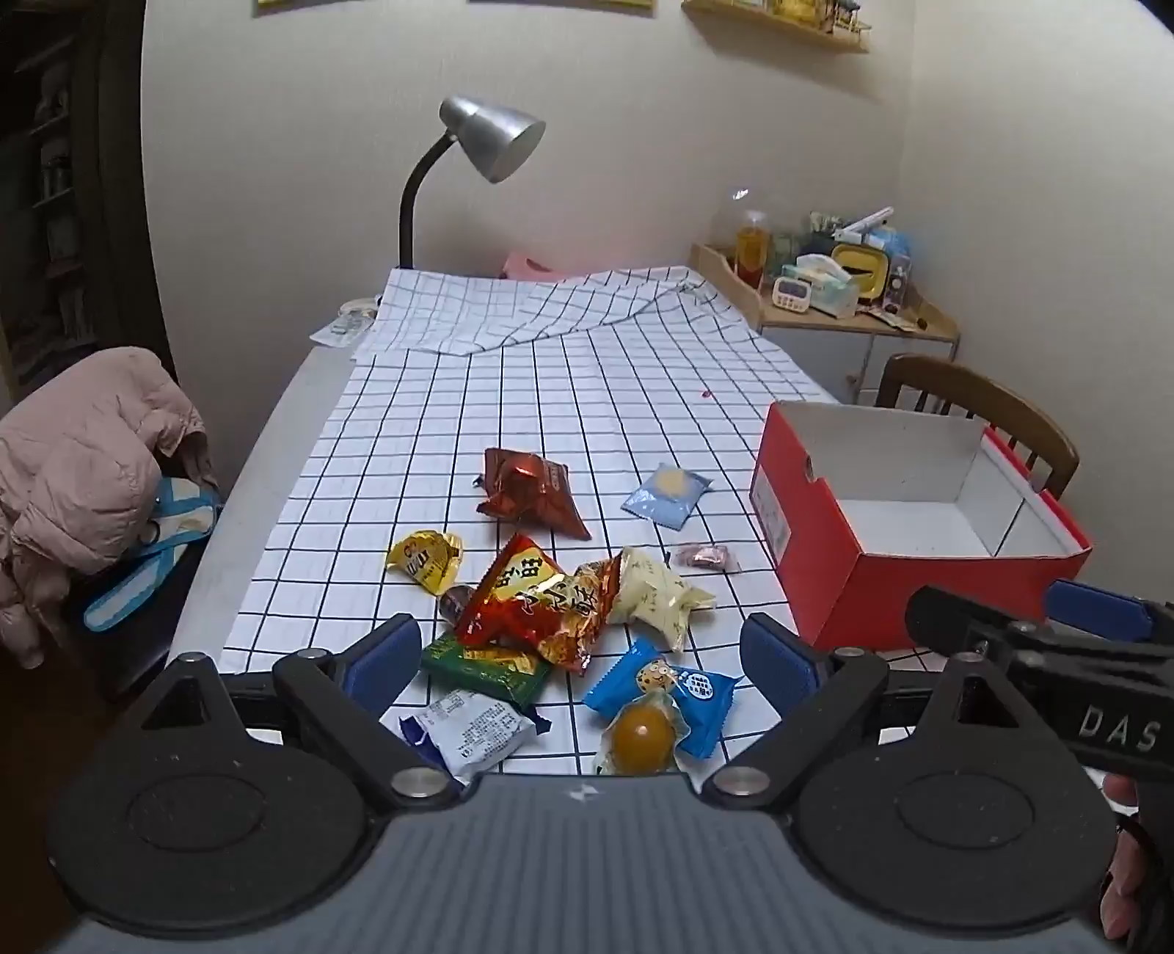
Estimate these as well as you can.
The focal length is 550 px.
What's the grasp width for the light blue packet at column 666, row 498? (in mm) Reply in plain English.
About 53 mm.

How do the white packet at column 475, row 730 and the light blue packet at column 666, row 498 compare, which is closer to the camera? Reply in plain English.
Pretty sure it's the white packet.

